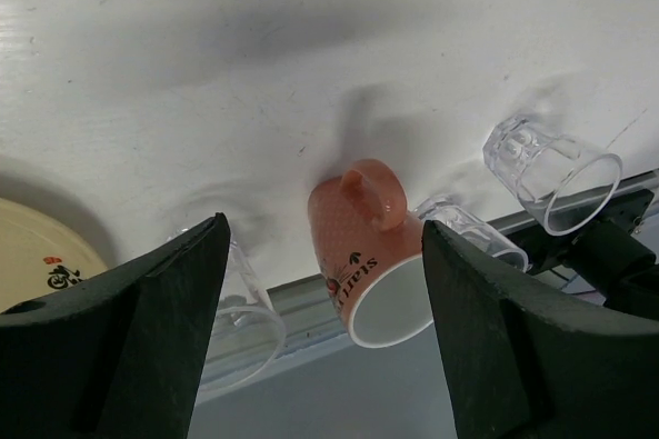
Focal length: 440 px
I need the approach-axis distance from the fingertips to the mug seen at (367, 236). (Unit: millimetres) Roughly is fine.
34
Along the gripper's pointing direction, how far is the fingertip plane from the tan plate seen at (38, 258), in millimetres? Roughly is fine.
20
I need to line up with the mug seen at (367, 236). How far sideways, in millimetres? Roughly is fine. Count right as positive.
18
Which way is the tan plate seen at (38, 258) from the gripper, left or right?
left
